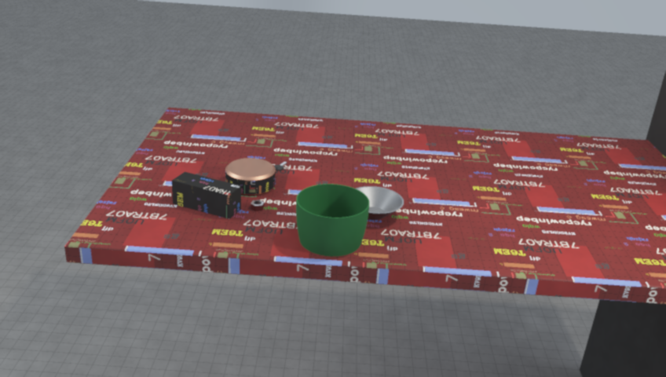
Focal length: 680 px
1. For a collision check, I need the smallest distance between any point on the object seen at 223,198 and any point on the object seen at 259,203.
About 15 millimeters
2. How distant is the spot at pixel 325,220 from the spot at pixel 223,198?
About 190 millimeters
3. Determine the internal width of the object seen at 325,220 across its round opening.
About 104 millimeters
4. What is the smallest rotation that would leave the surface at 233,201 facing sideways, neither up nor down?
About 0 deg
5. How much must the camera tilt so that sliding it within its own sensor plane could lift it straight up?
About 27 deg
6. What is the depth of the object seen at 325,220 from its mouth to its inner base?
About 66 millimeters
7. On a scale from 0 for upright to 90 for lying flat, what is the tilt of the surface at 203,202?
About 0 deg
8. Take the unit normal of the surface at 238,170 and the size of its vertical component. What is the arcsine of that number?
About 90 deg
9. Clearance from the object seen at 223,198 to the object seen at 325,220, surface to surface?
About 110 millimeters
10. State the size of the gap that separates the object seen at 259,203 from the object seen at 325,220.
About 86 millimeters
